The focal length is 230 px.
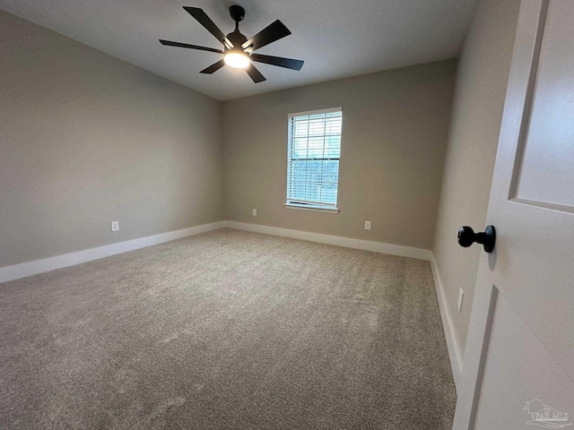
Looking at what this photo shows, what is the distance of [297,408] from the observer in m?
1.06

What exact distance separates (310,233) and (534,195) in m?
3.36

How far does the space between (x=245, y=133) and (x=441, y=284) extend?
3.69 meters

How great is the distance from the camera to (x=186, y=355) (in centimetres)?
135

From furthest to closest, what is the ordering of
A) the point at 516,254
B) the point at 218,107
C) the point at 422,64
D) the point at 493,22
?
the point at 218,107
the point at 422,64
the point at 493,22
the point at 516,254

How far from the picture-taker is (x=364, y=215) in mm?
3320

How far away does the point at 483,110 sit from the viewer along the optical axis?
1.30 metres

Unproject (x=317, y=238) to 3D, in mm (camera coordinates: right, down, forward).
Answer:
(494, 391, 3721)

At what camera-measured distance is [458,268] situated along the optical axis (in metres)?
1.51

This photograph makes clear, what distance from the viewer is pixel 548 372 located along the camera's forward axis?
1.10ft

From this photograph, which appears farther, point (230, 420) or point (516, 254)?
point (230, 420)

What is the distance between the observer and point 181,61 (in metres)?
2.80

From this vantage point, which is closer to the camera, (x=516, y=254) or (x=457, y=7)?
(x=516, y=254)

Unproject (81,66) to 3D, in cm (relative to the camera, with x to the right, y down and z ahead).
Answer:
(-229, -165, 252)

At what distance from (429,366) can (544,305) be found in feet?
4.15

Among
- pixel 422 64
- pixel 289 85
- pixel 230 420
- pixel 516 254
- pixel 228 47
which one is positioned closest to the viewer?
pixel 516 254

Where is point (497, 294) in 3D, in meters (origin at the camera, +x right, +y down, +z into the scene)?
(0.50, 0.19, 0.54)

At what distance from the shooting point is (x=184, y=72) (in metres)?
3.10

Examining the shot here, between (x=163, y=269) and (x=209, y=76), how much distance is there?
2.66 meters

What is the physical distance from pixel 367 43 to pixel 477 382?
2.86 m

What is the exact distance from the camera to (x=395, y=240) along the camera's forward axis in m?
3.16

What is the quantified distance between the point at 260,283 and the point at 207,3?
8.22ft
